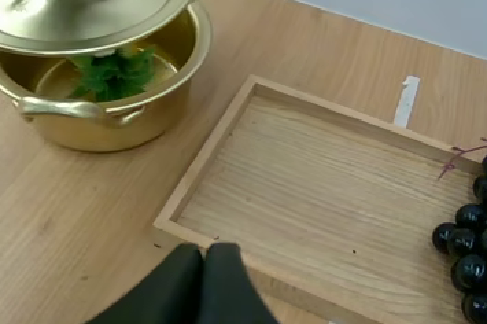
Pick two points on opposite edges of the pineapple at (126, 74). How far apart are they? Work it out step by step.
Actual span ≈ 5.6 cm
Edge pixels: (80, 76), (154, 73)
Span in pixels = √((154 - 80)² + (76 - 73)²) = 74 px
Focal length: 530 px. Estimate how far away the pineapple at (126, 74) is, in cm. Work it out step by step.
Depth = focal length · actual span / span in pixels = 530 · 5.6 / 74 = 40.1 cm
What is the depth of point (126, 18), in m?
0.340
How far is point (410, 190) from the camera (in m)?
0.400
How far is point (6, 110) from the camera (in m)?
0.428
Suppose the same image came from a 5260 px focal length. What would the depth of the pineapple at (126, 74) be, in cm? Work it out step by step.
Depth = focal length · actual span / span in pixels = 5260 · 5.6 / 74 = 398.1 cm
